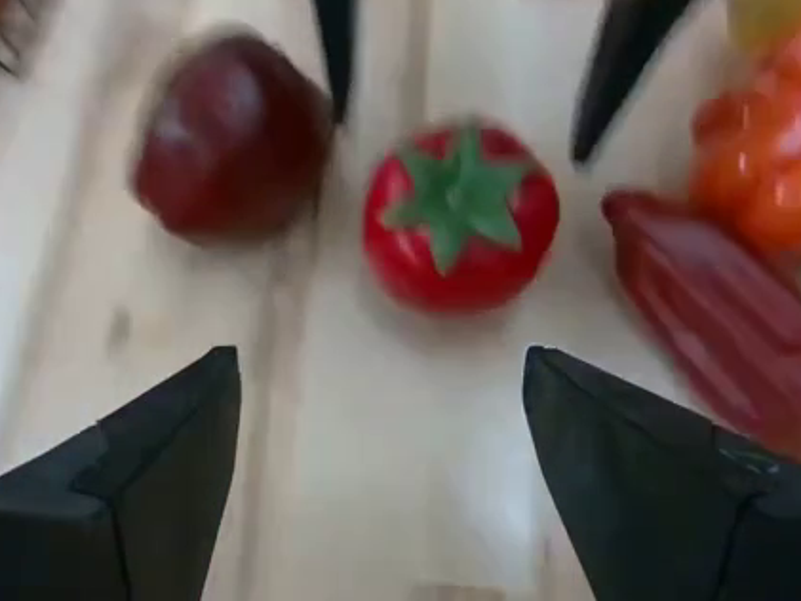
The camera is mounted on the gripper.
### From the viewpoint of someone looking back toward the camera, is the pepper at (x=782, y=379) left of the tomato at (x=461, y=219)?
Yes.

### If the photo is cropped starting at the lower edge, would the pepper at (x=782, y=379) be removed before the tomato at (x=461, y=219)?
Yes.

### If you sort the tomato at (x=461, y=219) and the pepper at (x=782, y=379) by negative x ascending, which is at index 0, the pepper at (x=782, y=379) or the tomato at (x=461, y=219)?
The pepper.

